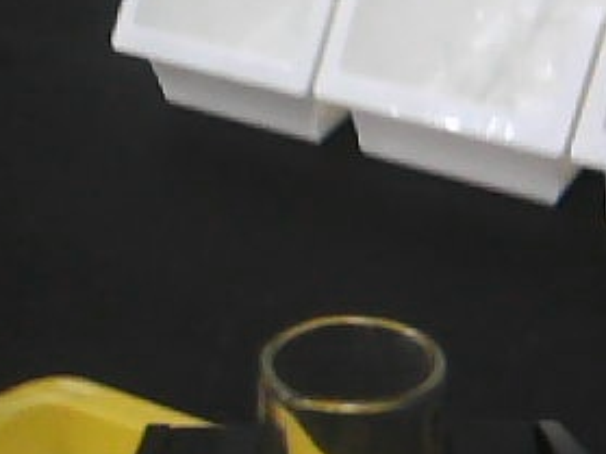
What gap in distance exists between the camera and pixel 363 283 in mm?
562

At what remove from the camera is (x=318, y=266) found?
0.579m

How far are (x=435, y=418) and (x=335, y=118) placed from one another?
58.1 cm

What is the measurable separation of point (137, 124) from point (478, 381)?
32.9cm

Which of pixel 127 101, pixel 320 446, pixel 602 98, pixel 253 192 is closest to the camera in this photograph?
pixel 320 446

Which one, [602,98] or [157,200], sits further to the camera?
[157,200]

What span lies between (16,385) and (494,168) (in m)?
0.279

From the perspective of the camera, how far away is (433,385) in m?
0.101

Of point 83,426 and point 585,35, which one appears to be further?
point 585,35

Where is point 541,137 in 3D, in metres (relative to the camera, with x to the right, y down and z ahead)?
(0.122, -0.046, 0.545)

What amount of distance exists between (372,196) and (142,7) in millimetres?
205

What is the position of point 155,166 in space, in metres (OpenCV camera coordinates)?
(-0.093, -0.039, 0.681)

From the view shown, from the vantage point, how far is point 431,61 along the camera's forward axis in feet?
2.247

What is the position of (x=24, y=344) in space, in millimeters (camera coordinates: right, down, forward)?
(-143, 60, 562)

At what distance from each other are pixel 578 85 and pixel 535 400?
164mm

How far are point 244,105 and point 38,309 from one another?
0.194 metres

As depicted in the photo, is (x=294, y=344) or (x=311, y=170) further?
(x=311, y=170)

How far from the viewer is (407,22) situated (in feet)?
2.156

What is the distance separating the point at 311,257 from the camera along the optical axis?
584 mm

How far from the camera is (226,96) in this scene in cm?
69.5

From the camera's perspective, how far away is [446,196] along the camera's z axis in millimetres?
612

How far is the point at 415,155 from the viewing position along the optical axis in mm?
629

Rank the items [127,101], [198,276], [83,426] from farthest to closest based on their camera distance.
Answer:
[127,101], [198,276], [83,426]
